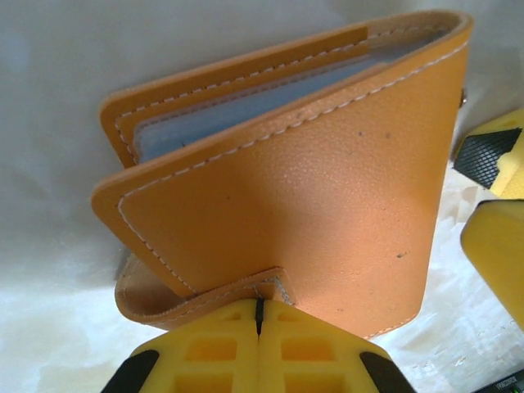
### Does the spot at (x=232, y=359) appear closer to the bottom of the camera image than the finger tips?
Yes.

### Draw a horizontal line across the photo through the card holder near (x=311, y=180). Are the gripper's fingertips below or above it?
Below.

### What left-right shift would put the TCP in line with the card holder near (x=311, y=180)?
Right: 1.1 cm.

